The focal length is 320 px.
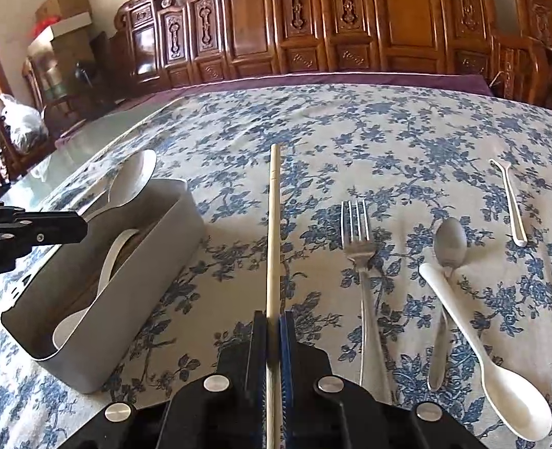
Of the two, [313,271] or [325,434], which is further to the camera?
[313,271]

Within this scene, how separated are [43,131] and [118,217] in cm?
177.4

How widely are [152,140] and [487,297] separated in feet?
1.94

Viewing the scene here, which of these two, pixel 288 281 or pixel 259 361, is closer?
pixel 259 361

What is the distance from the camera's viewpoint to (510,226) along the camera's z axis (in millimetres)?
237

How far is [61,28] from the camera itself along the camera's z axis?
1343 millimetres

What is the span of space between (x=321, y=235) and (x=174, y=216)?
129 mm

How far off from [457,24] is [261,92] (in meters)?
0.88

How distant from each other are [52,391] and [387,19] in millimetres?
1390

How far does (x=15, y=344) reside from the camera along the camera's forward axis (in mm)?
232

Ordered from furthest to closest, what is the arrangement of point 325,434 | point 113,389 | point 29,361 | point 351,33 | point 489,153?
point 351,33 > point 489,153 > point 29,361 > point 113,389 > point 325,434

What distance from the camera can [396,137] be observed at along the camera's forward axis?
39.8 cm

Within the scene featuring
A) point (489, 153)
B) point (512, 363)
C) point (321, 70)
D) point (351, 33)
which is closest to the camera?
point (512, 363)

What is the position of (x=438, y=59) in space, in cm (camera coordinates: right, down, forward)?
(62.2, -64.5, 97.5)

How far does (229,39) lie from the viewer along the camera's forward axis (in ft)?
4.33

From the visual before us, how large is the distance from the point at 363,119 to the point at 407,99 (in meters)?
0.14

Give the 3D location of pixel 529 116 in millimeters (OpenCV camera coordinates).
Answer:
(461, -207, 412)

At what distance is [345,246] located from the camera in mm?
259

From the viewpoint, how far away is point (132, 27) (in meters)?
1.51

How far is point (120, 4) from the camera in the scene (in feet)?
4.79

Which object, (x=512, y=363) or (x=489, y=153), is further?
(x=489, y=153)

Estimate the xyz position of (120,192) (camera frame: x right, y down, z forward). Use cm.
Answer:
(-11.6, -2.5, 21.6)

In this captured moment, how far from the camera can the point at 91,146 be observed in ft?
2.28
